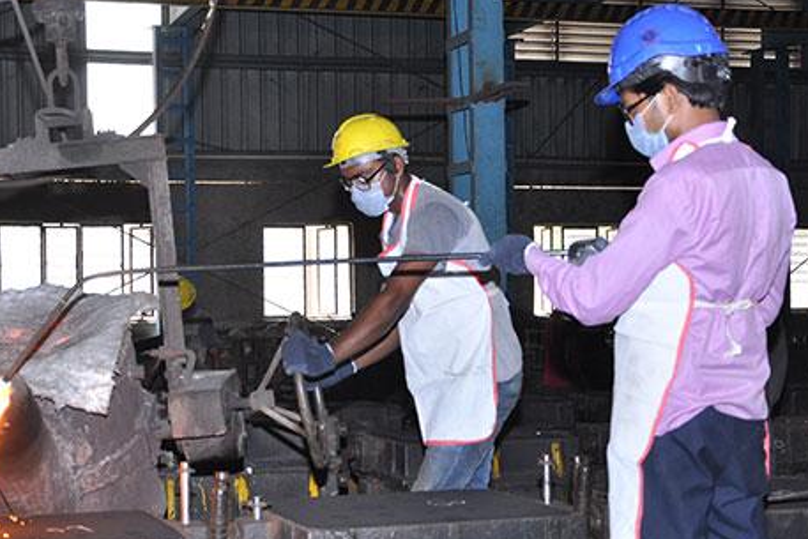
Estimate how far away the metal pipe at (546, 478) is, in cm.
437.5
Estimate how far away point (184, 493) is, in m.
4.113
